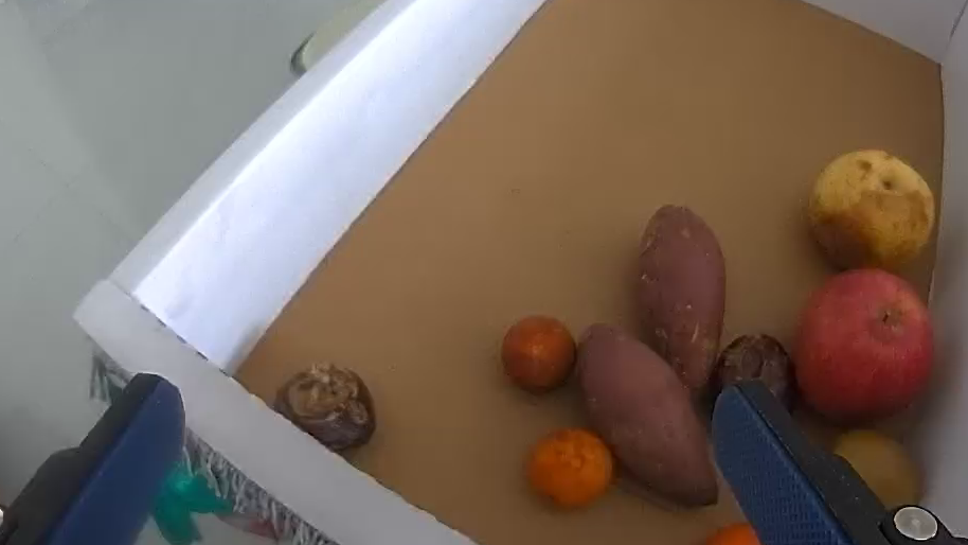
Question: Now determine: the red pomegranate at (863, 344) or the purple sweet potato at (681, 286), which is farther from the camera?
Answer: the purple sweet potato

